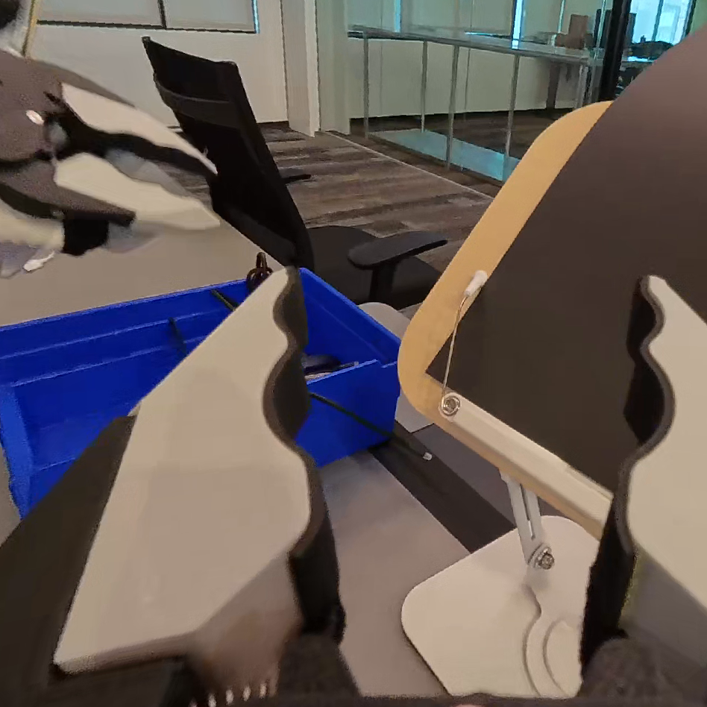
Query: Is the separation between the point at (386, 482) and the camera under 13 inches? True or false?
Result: false
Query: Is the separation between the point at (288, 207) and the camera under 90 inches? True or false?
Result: true
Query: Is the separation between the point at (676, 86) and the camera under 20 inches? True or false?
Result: true
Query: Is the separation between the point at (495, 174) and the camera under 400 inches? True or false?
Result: true
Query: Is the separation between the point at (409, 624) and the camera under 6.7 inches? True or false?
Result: false
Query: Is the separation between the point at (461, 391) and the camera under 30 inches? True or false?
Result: true
